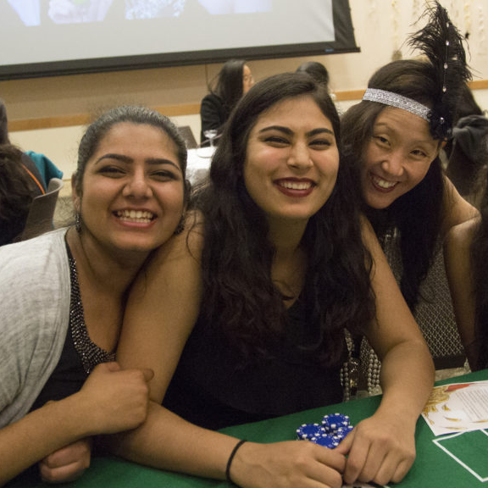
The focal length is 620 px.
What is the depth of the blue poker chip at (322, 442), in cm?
121.9
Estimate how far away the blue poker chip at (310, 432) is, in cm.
125.8
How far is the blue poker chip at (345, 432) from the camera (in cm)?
126.9
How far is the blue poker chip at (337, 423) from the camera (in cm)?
130.2
